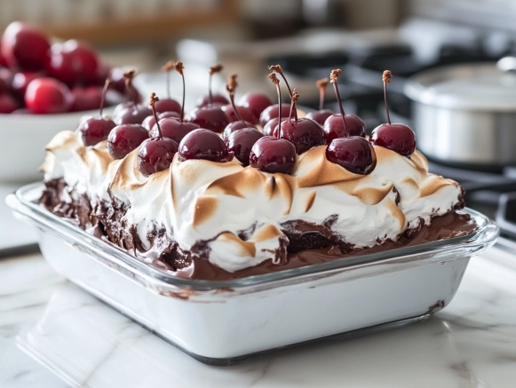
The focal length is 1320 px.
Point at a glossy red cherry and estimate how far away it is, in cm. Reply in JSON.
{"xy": [203, 146], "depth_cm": 65.5}
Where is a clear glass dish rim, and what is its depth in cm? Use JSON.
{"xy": [199, 285], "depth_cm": 60.9}
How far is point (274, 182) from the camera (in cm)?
64.3
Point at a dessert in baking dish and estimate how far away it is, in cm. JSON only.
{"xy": [250, 190], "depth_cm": 64.0}
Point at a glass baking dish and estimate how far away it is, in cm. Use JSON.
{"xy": [259, 296], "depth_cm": 62.0}
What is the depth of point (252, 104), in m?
0.80
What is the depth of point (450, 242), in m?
0.66
